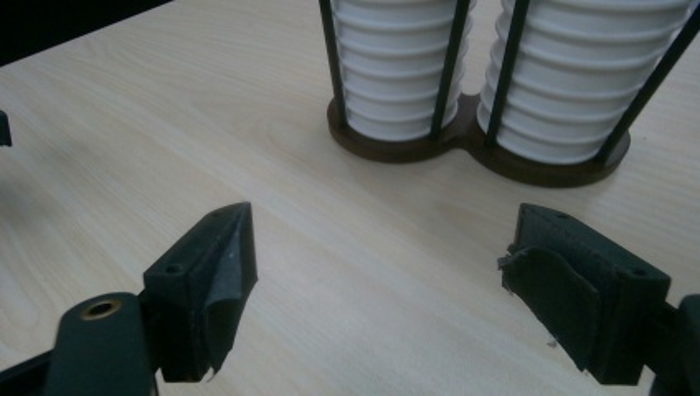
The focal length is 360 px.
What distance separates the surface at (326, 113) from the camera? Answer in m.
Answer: ~0.302 meters
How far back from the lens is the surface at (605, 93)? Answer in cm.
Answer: ~18.5 centimeters
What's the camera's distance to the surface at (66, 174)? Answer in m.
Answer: ~0.273 meters
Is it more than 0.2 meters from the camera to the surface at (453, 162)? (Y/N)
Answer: Y
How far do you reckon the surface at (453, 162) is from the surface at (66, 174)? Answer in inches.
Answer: ~11.4 inches
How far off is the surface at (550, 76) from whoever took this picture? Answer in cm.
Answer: ~18.8 centimeters
